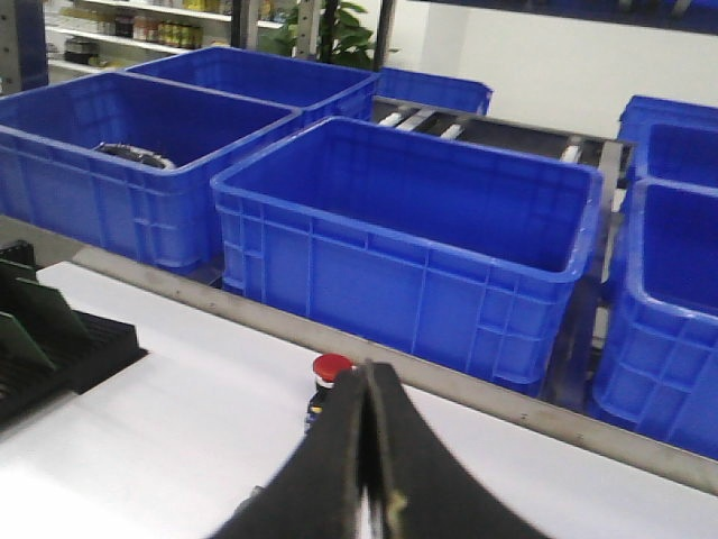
estimated depth of point (329,496) (m) = 0.070
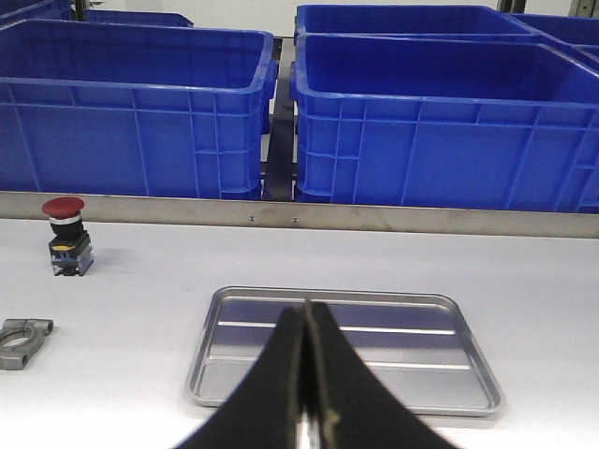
estimated depth of point (59,260) (m) = 0.477
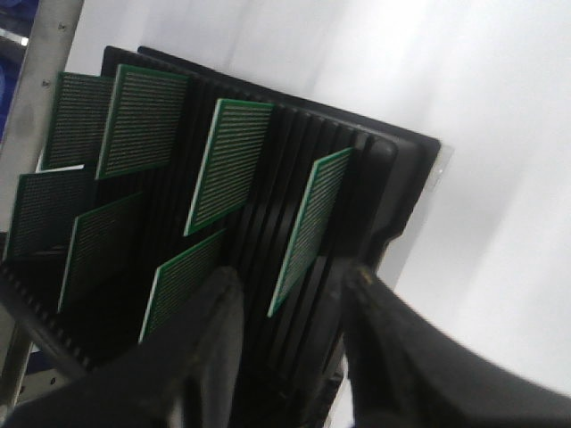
estimated depth of point (231,201) (m) = 0.235
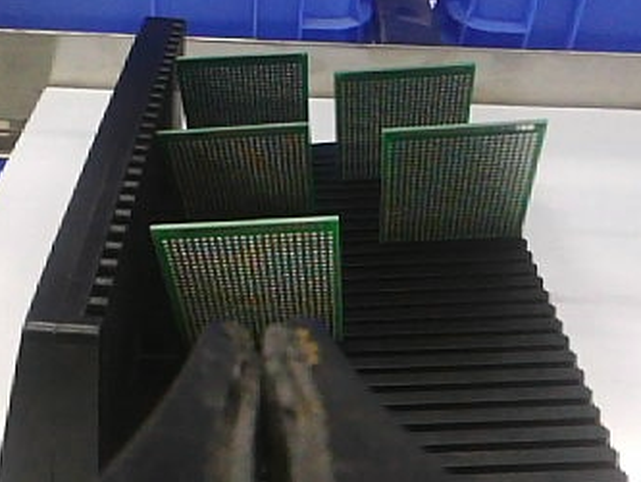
estimated depth of point (324,14) (m) = 0.587
